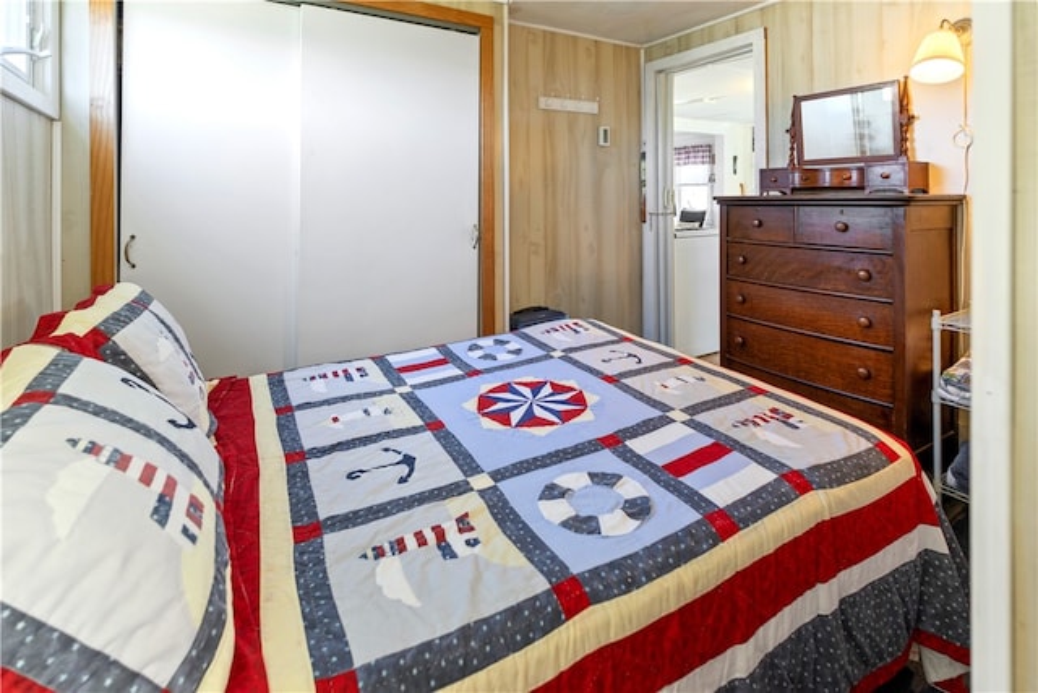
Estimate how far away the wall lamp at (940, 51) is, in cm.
236.9
